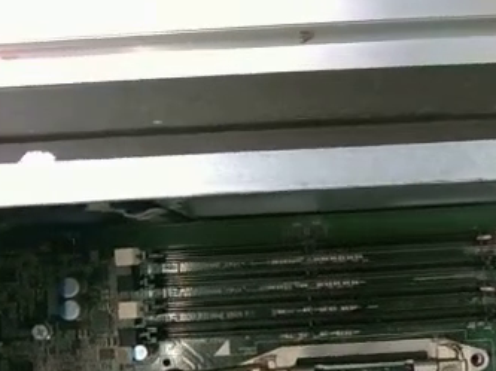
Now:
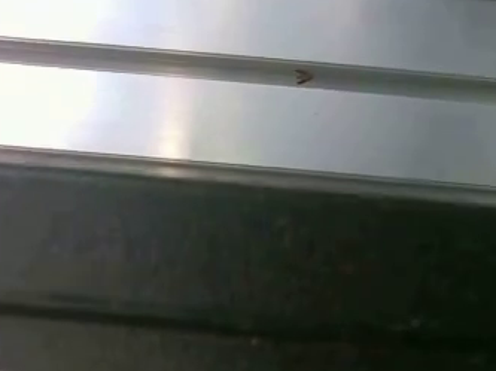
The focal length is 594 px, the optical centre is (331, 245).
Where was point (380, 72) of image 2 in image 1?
[367, 23]
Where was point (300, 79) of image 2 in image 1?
[303, 38]
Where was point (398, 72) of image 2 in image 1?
[381, 21]
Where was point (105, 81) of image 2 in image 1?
[150, 61]
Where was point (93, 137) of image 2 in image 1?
hidden
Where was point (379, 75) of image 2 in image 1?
[366, 26]
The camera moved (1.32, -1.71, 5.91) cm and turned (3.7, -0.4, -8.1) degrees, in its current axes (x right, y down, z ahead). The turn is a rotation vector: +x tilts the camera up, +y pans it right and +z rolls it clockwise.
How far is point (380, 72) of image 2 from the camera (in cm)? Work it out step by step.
In image 1: (367, 23)
Lens distortion: small
Corrected for the turn = (367, 23) rotated by (-3.7, 0.4, 8.1) degrees = (398, 73)
Shift in x = 398 - 380 = 18 px
Pixels from centre = 398 - 331 = 67 px
Depth = (focal length * move right - pixels from centre * move ahead) / shift = (594 * 1.32 - 67 * 5.91) / 18 = (784.08 - 395.97) / 18 = 388.11 / 18 = 21.6 cm
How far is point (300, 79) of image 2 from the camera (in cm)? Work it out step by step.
In image 1: (303, 38)
Lens distortion: small
Corrected for the turn = (303, 38) rotated by (-3.7, 0.4, 8.1) degrees = (334, 78)
Shift in x = 334 - 300 = 34 px
Pixels from centre = 334 - 331 = 3 px
Depth = (focal length * move right - pixels from centre * move ahead) / shift = (594 * 1.32 - 3 * 5.91) / 34 = (784.08 - 17.73) / 34 = 766.35 / 34 = 22.5 cm
